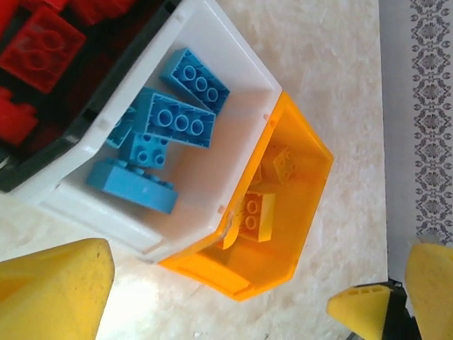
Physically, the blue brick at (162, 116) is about 2.6in in length.
